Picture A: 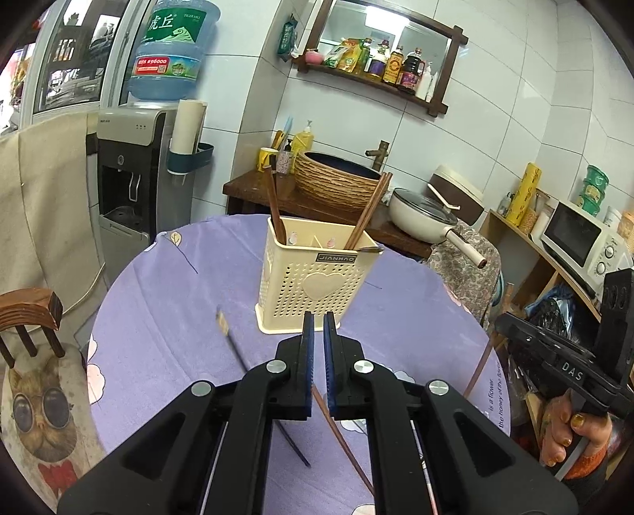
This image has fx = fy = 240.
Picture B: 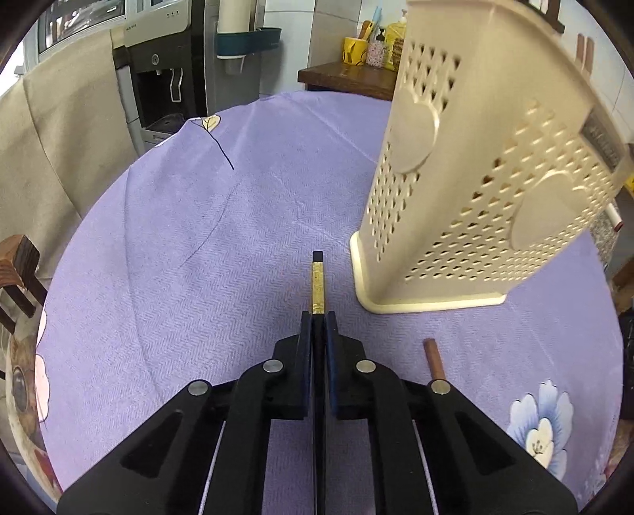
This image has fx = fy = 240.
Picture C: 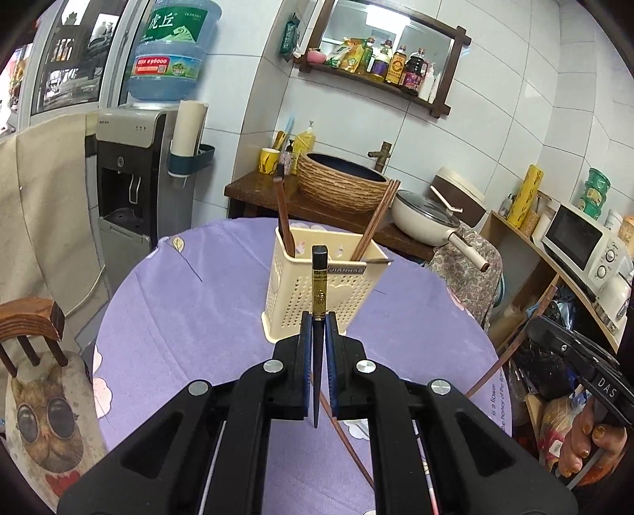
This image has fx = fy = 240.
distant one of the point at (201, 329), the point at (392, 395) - the point at (201, 329)
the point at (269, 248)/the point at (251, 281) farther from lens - the point at (269, 248)
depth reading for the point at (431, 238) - 79.9cm
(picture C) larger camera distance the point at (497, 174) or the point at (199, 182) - the point at (497, 174)
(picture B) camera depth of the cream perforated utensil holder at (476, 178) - 5.6cm
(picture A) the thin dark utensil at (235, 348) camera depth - 29.8cm
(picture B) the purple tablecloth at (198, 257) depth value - 14.5cm
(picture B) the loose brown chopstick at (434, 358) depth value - 12.2cm
